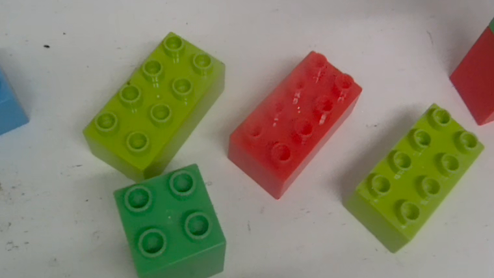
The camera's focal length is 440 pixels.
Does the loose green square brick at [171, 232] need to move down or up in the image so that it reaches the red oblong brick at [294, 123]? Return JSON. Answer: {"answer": "up"}
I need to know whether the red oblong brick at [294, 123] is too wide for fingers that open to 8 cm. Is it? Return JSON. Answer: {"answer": false}
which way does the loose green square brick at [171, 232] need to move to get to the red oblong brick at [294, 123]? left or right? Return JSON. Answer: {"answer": "right"}
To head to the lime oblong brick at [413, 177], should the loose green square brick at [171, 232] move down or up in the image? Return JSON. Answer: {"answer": "up"}
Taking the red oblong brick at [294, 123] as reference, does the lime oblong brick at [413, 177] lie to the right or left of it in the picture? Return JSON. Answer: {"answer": "right"}
